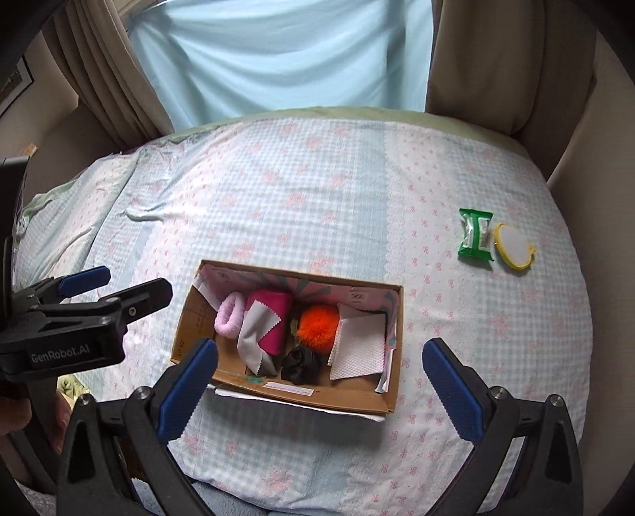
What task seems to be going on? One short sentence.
Small items seem to be being sorted into or out of a box on a bed.
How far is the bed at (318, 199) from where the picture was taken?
20.5 inches
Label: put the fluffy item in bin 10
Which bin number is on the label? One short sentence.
The label says bin 10.
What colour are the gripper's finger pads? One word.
Blue
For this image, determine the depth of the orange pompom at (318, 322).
13.8 inches
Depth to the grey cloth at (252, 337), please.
13.6 inches
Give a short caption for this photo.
Gripper above a box of soft items
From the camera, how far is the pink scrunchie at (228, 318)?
15.1 inches
